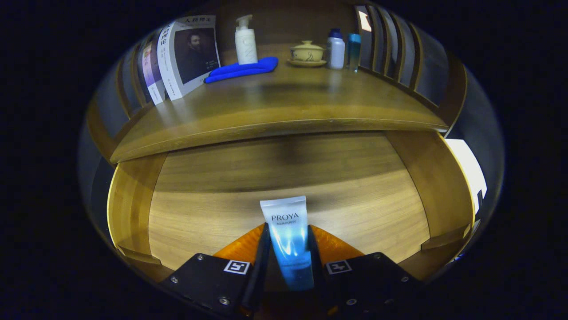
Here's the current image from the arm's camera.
Question: The spot at pixel column 220, row 192 or the spot at pixel column 257, row 106, which one's closer?
Answer: Of the spot at pixel column 257, row 106 and the spot at pixel column 220, row 192, the lower depth value goes to the spot at pixel column 257, row 106.

Question: Not the pixel distance, the real one: how far is the spot at pixel column 303, row 162 from the spot at pixel column 220, row 192?
Answer: distance from the spot at pixel column 303, row 162 to the spot at pixel column 220, row 192 is roughly 5 inches

Question: Camera distance of the spot at pixel column 193, row 98?
Answer: The spot at pixel column 193, row 98 has a depth from the camera of 6 inches.

Question: Depth of the spot at pixel column 366, row 237 from the viewer?
Answer: The spot at pixel column 366, row 237 appears at a camera distance of 6 inches.

Question: Which is farther away in this picture, the spot at pixel column 189, row 224 or the spot at pixel column 374, row 163?
Answer: Looking at the spot at pixel column 189, row 224 and the spot at pixel column 374, row 163, the one further back is the spot at pixel column 374, row 163.

Question: Quick one: depth of the spot at pixel column 303, row 162?
Answer: The spot at pixel column 303, row 162 appears at a camera distance of 9 inches.

Question: What distance separates the spot at pixel column 193, row 98 from the spot at pixel column 257, row 106?
Answer: The direct distance between the spot at pixel column 193, row 98 and the spot at pixel column 257, row 106 works out to 5 inches.

